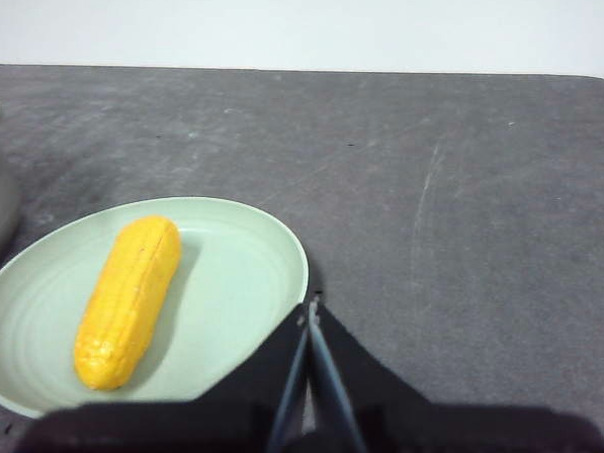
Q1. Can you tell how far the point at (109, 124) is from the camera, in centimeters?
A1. 57.9

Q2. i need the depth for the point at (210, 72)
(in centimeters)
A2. 77.0

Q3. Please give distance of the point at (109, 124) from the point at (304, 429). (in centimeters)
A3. 48.7

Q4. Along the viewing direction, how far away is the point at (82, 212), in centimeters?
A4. 40.8

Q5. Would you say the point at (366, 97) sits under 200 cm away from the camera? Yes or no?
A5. Yes.

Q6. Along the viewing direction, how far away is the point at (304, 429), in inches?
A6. 8.7

